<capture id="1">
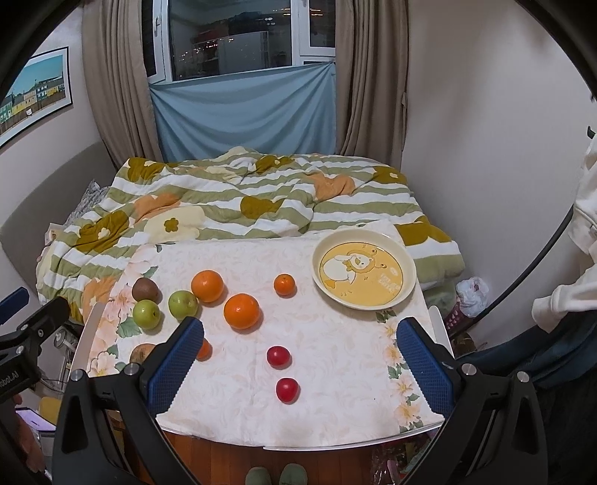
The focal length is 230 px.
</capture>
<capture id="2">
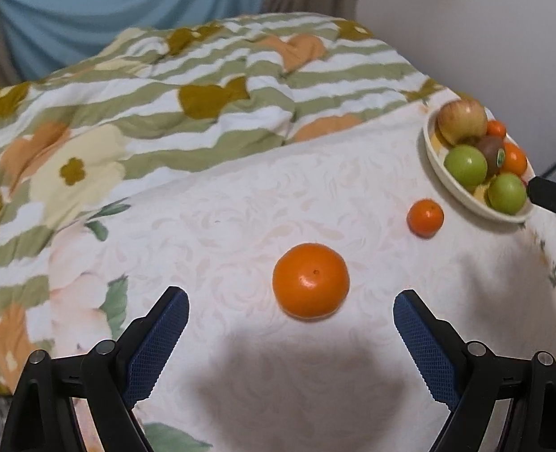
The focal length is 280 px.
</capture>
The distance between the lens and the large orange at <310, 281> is 187mm.
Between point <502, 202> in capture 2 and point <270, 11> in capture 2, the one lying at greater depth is point <270, 11> in capture 2.
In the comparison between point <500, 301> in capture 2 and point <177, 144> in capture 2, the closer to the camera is point <500, 301> in capture 2.
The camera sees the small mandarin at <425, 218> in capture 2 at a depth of 237mm.
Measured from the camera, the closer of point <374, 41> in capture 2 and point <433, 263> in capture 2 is point <433, 263> in capture 2.
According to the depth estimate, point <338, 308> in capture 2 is 222mm from the camera.
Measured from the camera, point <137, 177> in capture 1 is 956mm away.
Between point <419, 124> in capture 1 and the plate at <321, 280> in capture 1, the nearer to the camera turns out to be the plate at <321, 280> in capture 1.
